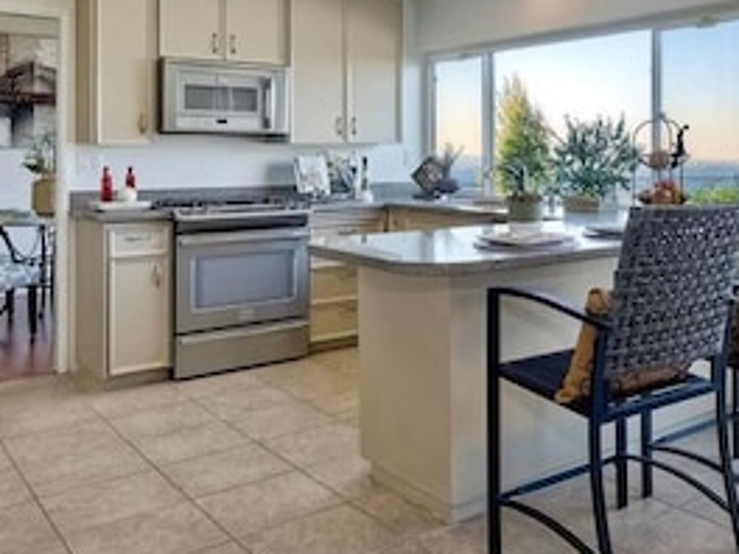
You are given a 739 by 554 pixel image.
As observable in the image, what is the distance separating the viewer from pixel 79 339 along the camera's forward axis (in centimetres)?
495

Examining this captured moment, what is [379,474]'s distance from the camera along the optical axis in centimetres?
308

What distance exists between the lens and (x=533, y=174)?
202 inches

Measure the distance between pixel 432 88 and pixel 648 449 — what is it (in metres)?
3.81

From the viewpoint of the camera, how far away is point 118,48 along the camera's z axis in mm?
4708

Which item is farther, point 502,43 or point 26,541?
point 502,43

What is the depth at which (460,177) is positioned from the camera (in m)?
5.76

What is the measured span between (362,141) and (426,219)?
0.91 metres

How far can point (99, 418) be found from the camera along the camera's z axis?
13.7 ft

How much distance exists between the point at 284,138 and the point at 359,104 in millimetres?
574

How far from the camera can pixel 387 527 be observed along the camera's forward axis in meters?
2.75

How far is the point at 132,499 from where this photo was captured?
125 inches

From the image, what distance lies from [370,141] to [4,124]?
11.4 feet

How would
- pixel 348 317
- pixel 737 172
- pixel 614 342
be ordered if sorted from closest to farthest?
1. pixel 614 342
2. pixel 737 172
3. pixel 348 317

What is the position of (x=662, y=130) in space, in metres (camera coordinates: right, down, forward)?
(1.62, -0.81, 4.12)

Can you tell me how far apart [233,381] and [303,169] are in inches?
63.2

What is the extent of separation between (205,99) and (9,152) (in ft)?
10.5

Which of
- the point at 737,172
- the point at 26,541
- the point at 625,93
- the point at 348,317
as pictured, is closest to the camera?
the point at 26,541

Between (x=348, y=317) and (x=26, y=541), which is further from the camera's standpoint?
(x=348, y=317)

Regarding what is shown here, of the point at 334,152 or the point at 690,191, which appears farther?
the point at 334,152

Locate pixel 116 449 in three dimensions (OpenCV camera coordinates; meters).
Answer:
(-0.99, 0.67, 3.72)

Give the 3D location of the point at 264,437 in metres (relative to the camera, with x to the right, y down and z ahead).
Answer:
(-0.40, 0.66, 3.70)

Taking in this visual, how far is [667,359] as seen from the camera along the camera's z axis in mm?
2132
